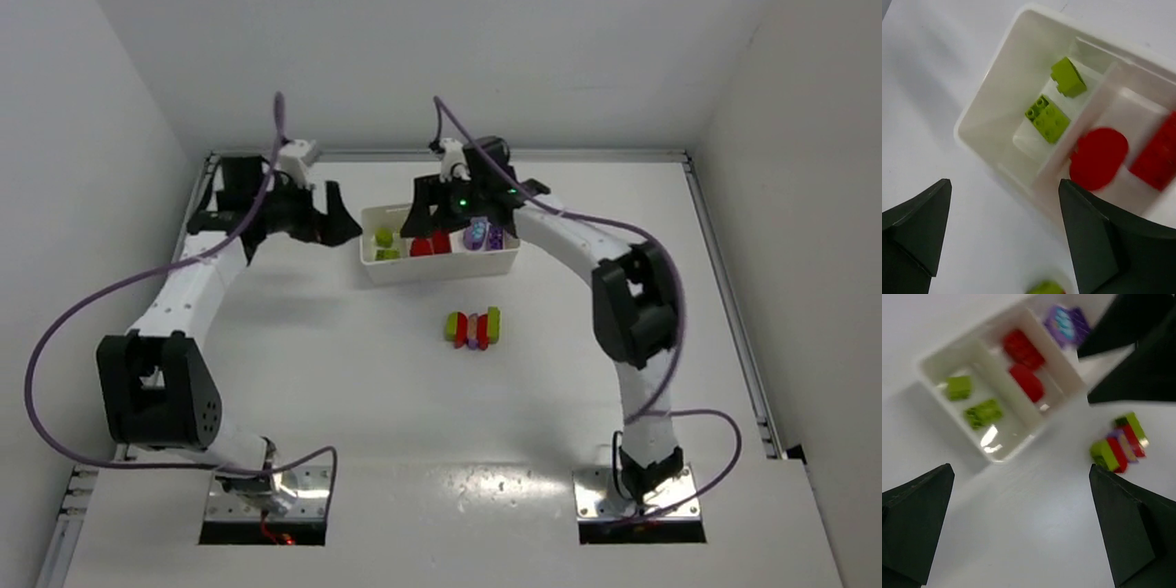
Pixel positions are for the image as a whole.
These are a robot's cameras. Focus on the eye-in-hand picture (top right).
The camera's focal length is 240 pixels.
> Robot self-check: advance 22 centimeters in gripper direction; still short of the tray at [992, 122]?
no
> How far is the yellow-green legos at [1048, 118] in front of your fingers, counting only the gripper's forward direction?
Around 11.5 centimeters forward.
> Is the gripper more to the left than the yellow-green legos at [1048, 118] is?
yes
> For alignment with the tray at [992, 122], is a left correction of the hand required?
yes
